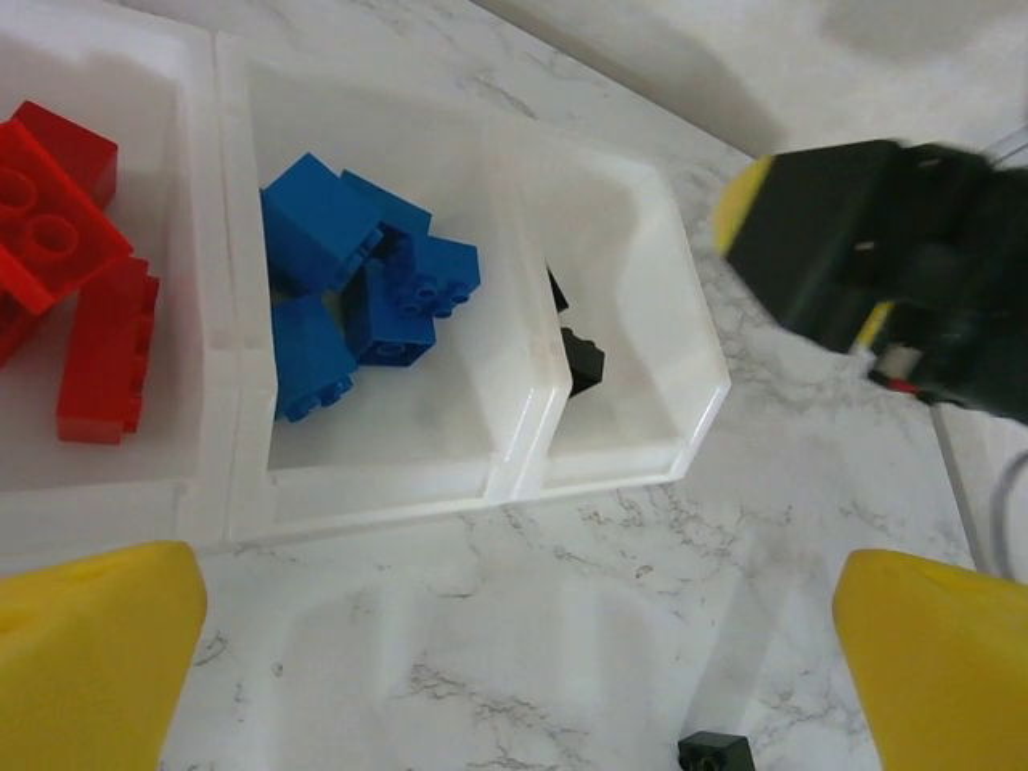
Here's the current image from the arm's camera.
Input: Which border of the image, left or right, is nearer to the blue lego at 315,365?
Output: left
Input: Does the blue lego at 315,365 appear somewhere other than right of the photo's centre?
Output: yes
